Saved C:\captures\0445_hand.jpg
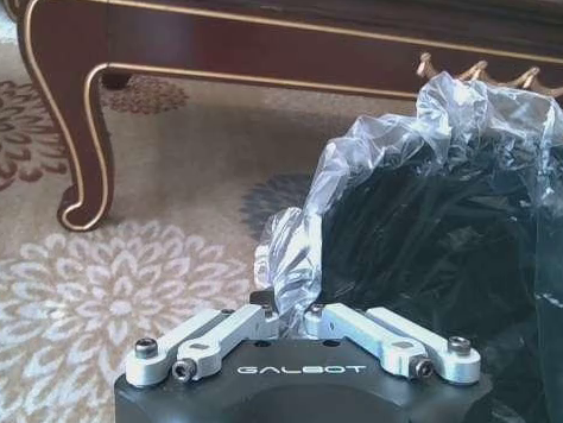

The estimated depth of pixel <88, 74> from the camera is 67.3 centimeters.
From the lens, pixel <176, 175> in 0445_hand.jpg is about 104.4 centimeters away.
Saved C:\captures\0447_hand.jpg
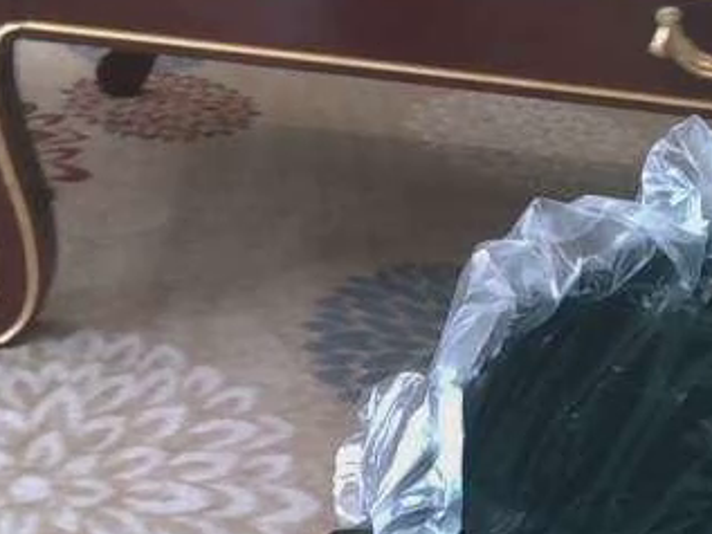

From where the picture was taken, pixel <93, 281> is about 96.8 centimeters away.
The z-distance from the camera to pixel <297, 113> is 148.2 centimeters.
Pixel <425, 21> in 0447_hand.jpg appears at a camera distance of 71.1 centimeters.
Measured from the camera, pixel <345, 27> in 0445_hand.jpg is 71.6 centimeters away.
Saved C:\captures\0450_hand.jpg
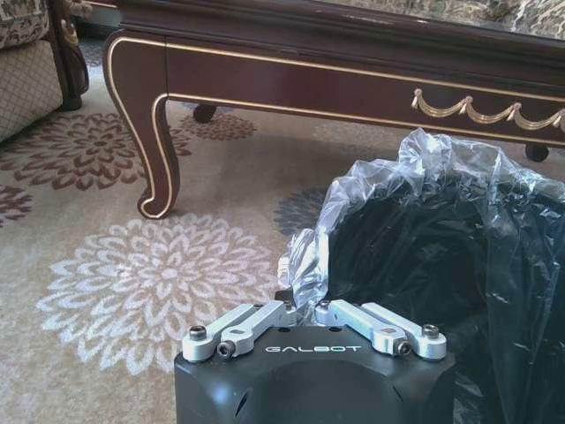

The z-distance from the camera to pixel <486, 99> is 72.0 centimeters.
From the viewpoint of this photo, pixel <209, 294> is 69.1 centimeters away.
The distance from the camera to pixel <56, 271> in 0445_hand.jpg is 74.1 centimeters.
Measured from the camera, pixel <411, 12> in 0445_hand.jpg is 72.1 centimeters away.
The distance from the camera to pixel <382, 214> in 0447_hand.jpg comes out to 120.4 centimeters.
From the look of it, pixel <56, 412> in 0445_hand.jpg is 55.8 centimeters from the camera.
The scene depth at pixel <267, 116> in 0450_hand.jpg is 160.2 centimeters.
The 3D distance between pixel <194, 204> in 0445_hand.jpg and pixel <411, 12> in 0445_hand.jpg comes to 54.2 centimeters.
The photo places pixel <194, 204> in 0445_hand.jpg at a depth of 96.6 centimeters.
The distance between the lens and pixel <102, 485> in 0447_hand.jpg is 70.9 centimeters.
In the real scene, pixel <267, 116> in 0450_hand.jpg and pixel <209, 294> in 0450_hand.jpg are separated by 110.3 centimeters, point to point.
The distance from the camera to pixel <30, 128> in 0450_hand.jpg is 116.6 centimeters.
